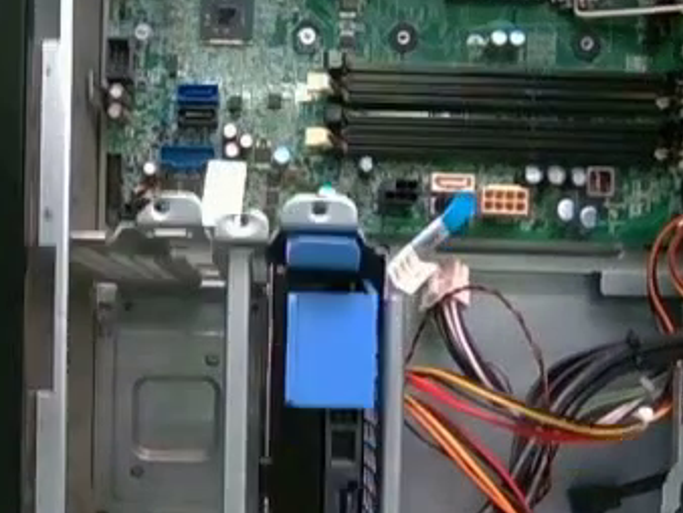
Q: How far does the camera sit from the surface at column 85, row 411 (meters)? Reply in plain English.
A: The range from the camera to the surface at column 85, row 411 is 0.308 m.
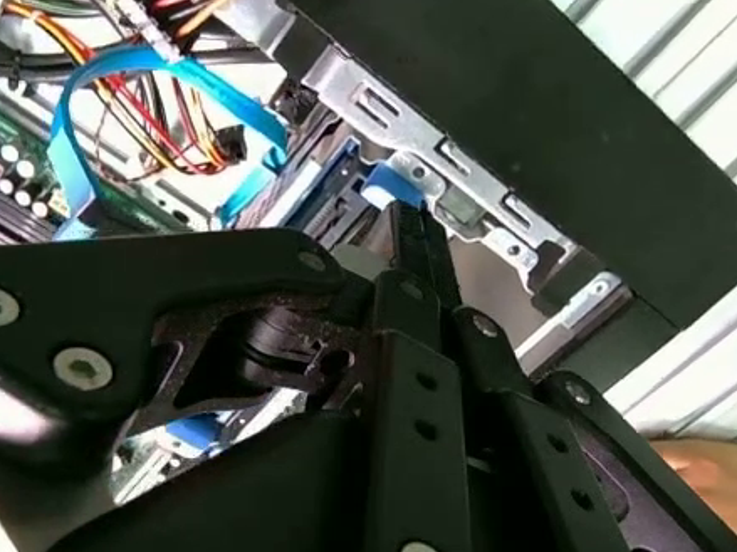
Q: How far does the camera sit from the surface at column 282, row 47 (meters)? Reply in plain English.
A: The range from the camera to the surface at column 282, row 47 is 0.154 m.
